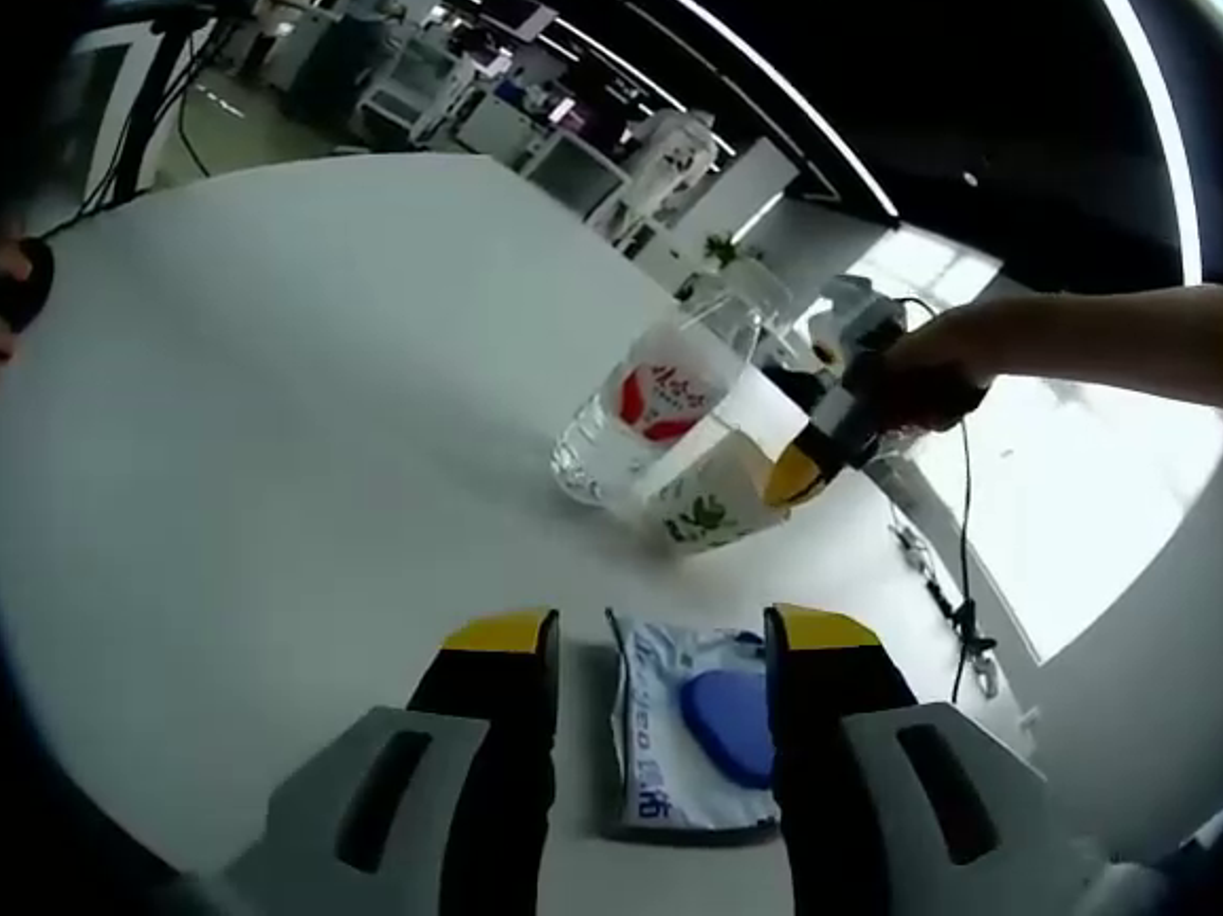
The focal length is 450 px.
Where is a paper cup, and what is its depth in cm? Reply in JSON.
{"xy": [712, 504], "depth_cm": 29.0}
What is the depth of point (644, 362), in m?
0.239
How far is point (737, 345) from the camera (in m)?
0.236
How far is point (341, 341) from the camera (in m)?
0.210
